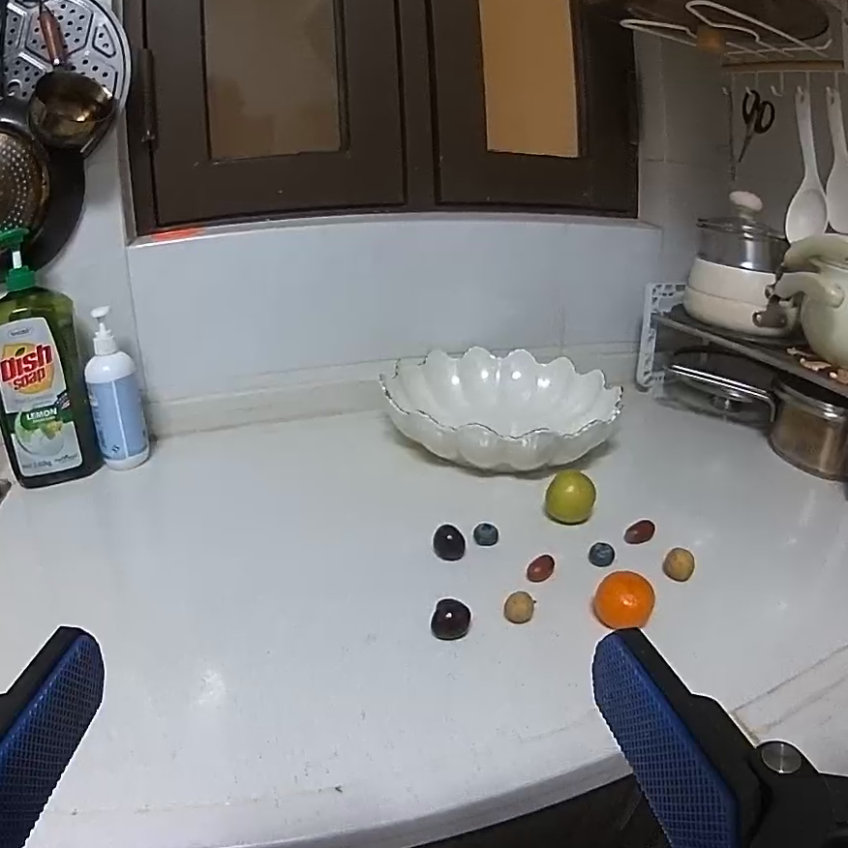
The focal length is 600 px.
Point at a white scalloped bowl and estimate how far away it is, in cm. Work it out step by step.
Position in the image: (512, 413)
Endpoints: (388, 402), (616, 417)
Size in the image = √((616 − 388)² + (417 − 402)²) = 228 px
Physical size ≈ 26.9 cm
Distance = focal length × physical size / size in the image = 600 × 26.9 / 228 = 70.8 cm
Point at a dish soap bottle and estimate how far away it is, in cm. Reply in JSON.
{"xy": [28, 330], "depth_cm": 56.6}
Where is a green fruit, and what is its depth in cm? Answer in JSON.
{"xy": [572, 492], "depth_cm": 50.9}
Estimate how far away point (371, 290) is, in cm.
75.0
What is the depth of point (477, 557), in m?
0.49
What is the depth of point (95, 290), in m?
0.67
